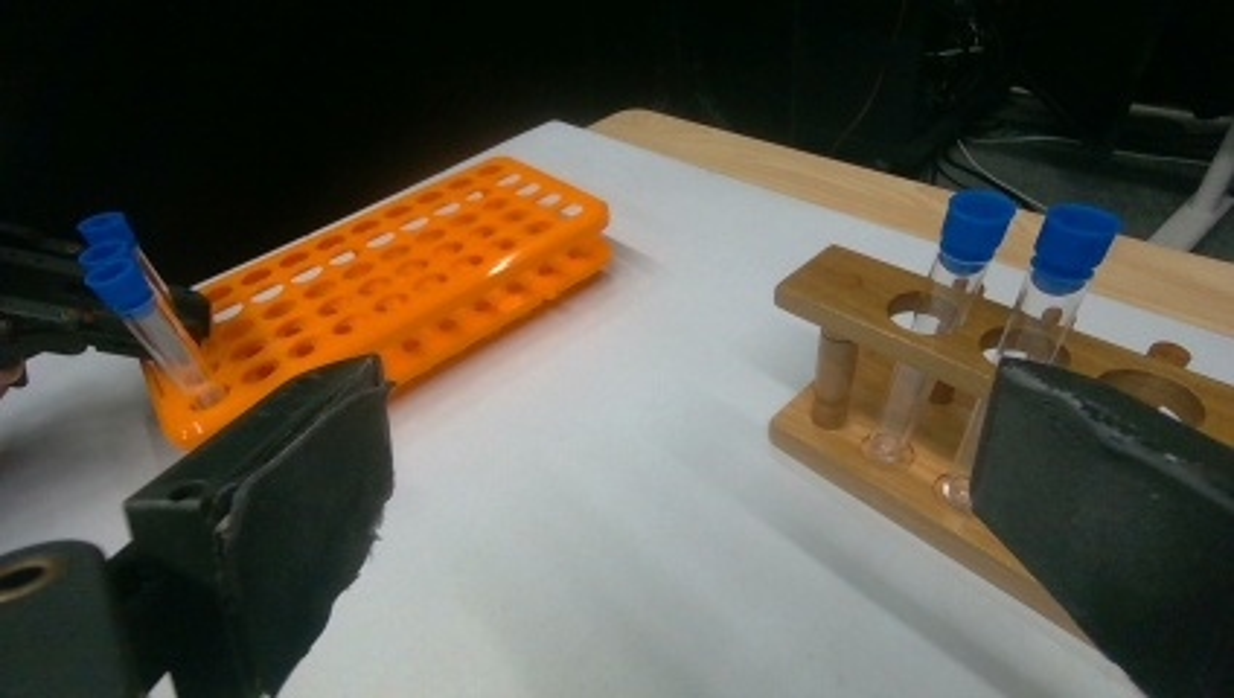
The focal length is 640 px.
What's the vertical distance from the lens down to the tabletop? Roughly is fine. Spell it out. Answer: Twenty-two centimetres.
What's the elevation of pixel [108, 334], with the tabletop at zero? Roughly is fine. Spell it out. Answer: Eight centimetres.
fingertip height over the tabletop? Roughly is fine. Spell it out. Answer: Fourteen centimetres.
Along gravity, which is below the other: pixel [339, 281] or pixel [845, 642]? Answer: Pixel [845, 642].
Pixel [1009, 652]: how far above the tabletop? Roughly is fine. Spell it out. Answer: Zero centimetres.
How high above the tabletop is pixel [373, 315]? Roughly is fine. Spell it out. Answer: Five centimetres.
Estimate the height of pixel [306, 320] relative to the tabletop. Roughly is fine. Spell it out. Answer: Five centimetres.
